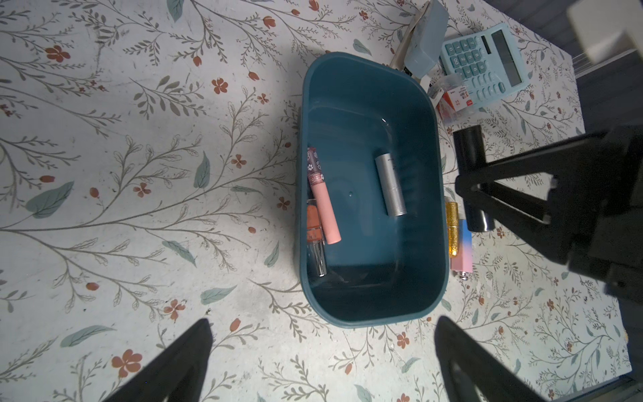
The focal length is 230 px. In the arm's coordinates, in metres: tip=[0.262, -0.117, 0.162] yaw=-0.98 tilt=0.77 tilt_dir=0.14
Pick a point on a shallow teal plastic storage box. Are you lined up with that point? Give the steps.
Shallow teal plastic storage box: pixel (367, 111)
Going straight down, the gripper lands at: (265, 283)
Gap right in the image ≈ 0.121 m
Gap up in the image ≈ 0.200 m
Image right, in the arm's axes = (cos(yaw), sin(yaw)) = (cos(-0.98), sin(-0.98)) = (0.557, -0.830)
Image up, in the arm's axes = (-sin(yaw), cos(yaw)) = (0.830, 0.557)
Move = gap right × image right + gap up × image up = 0.121 × (0.557, -0.830) + 0.200 × (0.830, 0.557) = (0.233, 0.011) m
New position = tip + move = (0.262, -0.117) + (0.233, 0.011) = (0.495, -0.106) m
Distance to move = √(0.233² + 0.011²) = 0.233 m
Lined up (within 0.02 m)? 0.233 ≥ 0.02, so no
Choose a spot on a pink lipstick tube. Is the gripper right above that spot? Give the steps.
Pink lipstick tube: pixel (315, 178)
Going straight down, the gripper lands at: (265, 283)
Gap right in the image ≈ 0.045 m
Gap up in the image ≈ 0.102 m
Image right, in the arm's axes = (cos(yaw), sin(yaw)) = (cos(-0.98), sin(-0.98)) = (0.557, -0.830)
Image up, in the arm's axes = (-sin(yaw), cos(yaw)) = (0.830, 0.557)
Move = gap right × image right + gap up × image up = 0.045 × (0.557, -0.830) + 0.102 × (0.830, 0.557) = (0.110, 0.019) m
New position = tip + move = (0.262, -0.117) + (0.110, 0.019) = (0.372, -0.098) m
Distance to move = √(0.110² + 0.019²) = 0.112 m
Lined up (within 0.02 m)? 0.112 ≥ 0.02, so no
